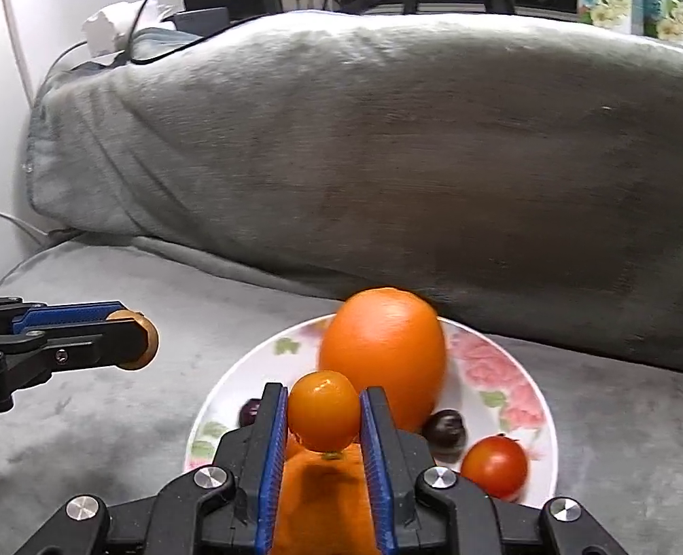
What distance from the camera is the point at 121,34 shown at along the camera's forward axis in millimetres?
310

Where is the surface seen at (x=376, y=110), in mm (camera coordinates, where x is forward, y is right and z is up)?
(214, 19, 91)

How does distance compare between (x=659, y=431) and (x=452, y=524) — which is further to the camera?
(x=659, y=431)

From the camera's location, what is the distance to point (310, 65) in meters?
0.219

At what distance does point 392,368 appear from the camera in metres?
0.180

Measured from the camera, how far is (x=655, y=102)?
14.9 cm

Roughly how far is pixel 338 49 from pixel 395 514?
0.223 meters

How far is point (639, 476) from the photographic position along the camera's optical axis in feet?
0.539

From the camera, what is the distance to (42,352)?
122 mm

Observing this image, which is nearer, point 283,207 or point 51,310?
point 51,310

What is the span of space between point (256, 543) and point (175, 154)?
30.4cm

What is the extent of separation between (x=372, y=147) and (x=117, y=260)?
0.318 metres

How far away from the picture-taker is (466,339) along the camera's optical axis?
228mm

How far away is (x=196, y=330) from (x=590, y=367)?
0.921 ft

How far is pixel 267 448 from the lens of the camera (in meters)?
0.088

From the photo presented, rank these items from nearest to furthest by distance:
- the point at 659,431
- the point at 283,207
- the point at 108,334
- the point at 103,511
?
the point at 103,511, the point at 108,334, the point at 659,431, the point at 283,207

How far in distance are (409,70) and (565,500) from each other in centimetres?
20.1

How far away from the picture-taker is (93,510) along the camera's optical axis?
0.060 meters

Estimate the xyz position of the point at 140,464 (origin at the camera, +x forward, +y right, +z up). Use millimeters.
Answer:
(210, -119, -111)

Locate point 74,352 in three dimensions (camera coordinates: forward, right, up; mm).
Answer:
(134, -101, -28)

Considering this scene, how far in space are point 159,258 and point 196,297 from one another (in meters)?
0.094

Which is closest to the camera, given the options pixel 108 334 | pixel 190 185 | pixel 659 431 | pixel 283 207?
pixel 108 334
